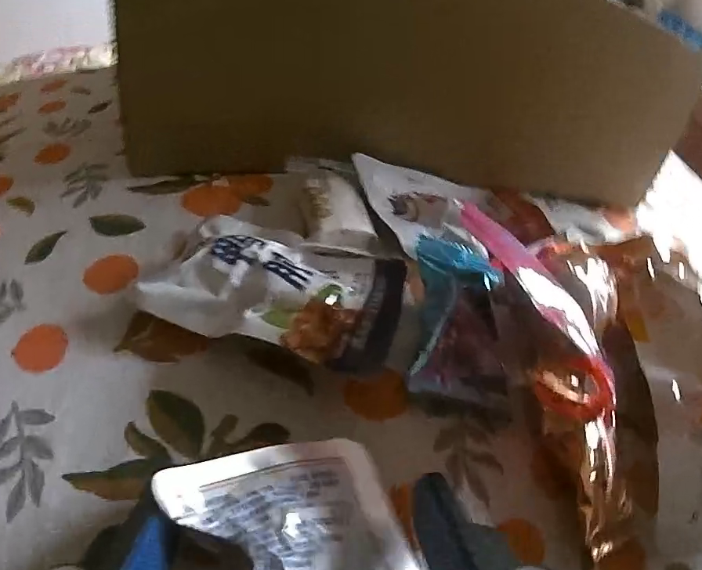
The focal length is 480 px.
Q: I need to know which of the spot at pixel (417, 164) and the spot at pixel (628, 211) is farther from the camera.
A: The spot at pixel (628, 211).
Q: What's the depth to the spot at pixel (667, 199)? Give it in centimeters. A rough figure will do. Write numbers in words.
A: Thirty-three centimetres.
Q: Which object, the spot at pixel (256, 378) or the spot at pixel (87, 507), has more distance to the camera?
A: The spot at pixel (256, 378).
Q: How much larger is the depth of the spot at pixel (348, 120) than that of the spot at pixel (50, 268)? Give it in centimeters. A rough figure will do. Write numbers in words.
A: Five centimetres.
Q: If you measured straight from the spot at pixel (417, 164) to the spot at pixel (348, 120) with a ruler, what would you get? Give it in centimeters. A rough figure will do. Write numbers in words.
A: Four centimetres.
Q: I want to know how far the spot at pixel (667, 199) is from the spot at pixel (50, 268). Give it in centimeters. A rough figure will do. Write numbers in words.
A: Forty-one centimetres.
